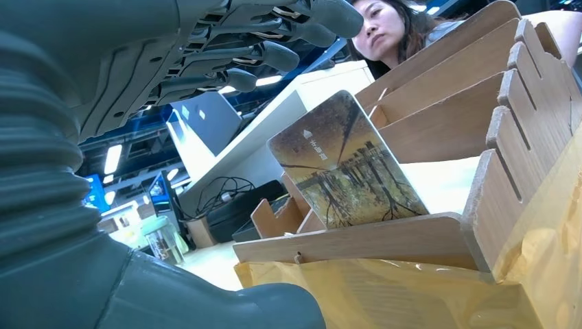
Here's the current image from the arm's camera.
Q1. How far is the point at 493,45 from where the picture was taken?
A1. From the lens, the point at 493,45 is about 16.9 cm away.

